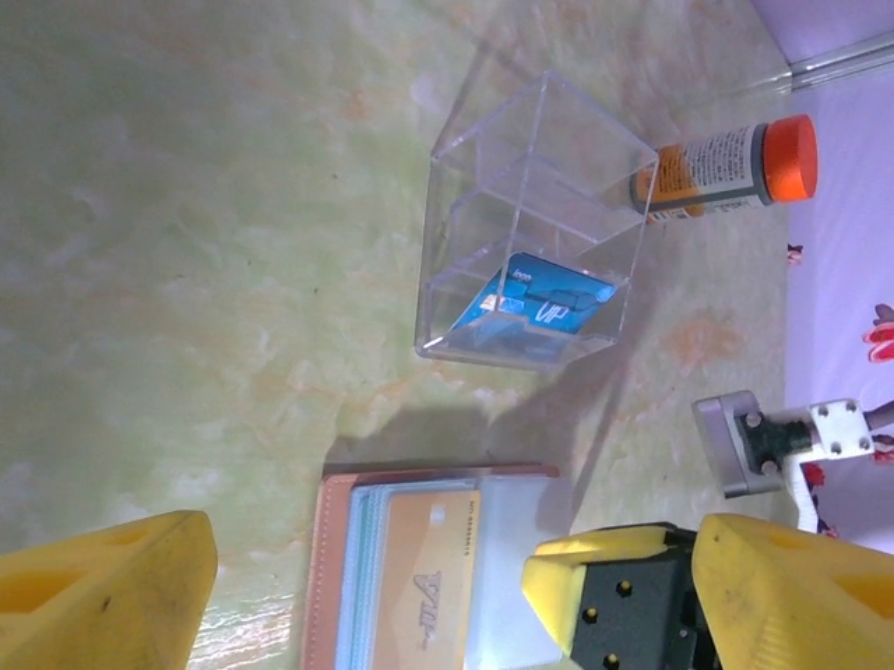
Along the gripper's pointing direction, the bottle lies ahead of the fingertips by 10.9 inches.
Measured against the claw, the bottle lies right.
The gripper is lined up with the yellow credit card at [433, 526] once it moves 0.4 inches to the left and 4.7 inches down.
